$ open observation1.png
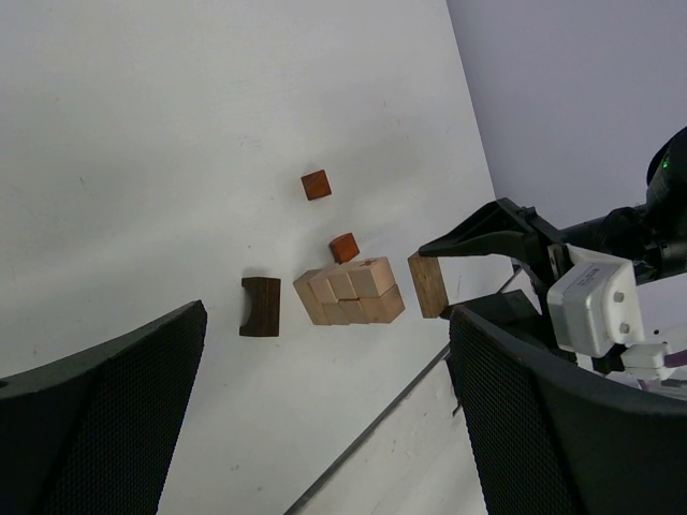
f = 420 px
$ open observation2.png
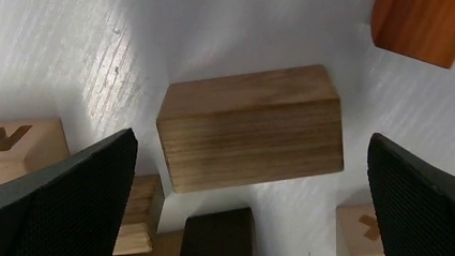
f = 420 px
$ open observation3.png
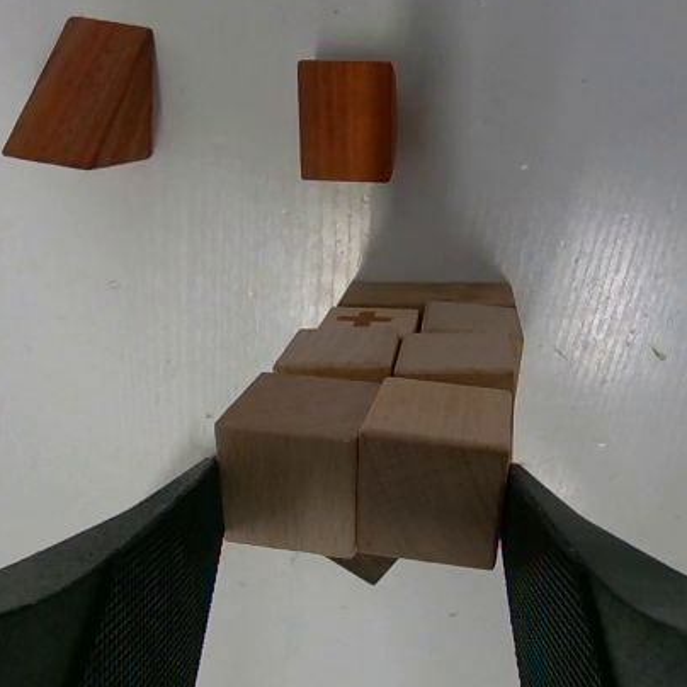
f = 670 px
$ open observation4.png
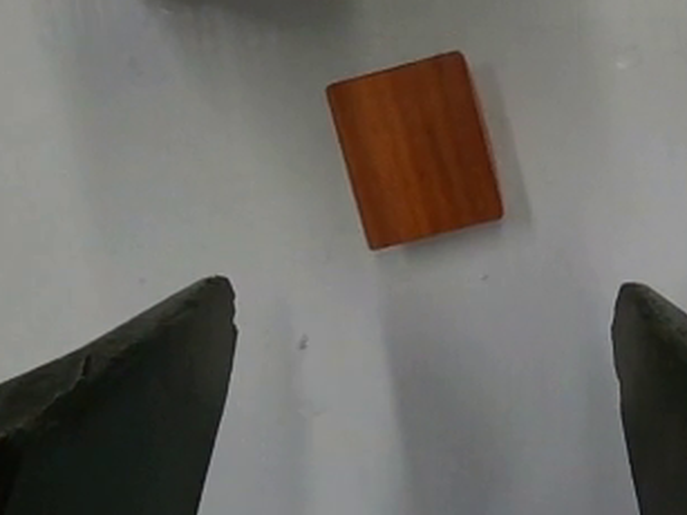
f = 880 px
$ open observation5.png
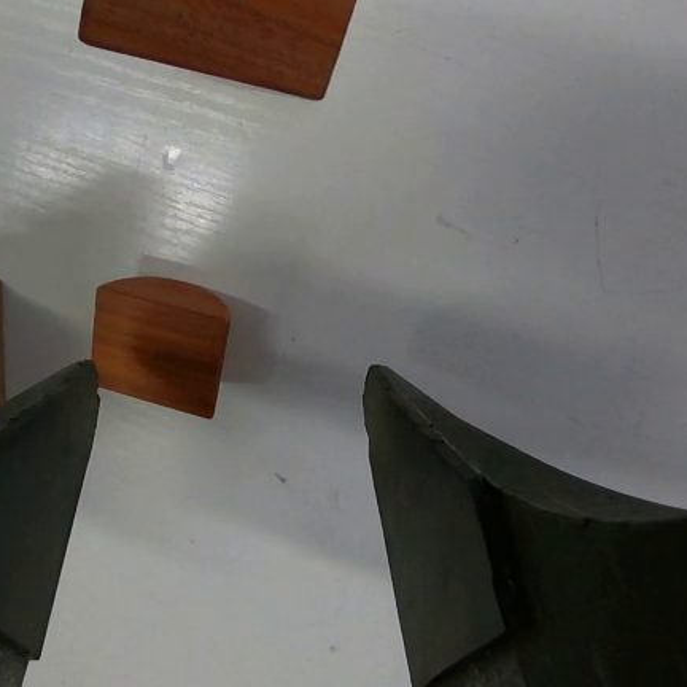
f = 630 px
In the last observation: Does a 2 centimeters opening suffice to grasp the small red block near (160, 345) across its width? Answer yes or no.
No.
